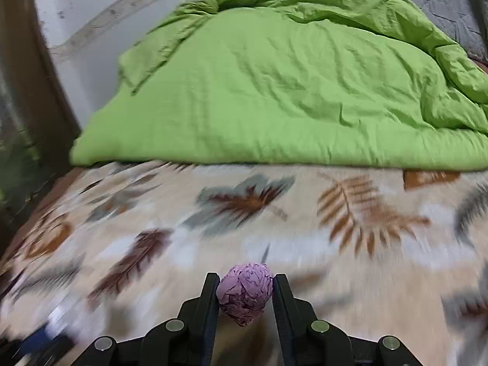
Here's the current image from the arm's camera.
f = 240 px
Quick one: is the crumpled purple paper ball under 4 cm wide?
A. No
B. Yes
B
How far apart, point to point, are the green duvet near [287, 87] and the crumpled purple paper ball near [246, 294]?
A. 20 cm
B. 86 cm
C. 41 cm
C
Depth to the crumpled purple paper ball, please.
A. 22 cm
B. 5 cm
C. 11 cm
C
How much distance separates the camera from the green duvet?
A. 39 cm
B. 28 cm
A
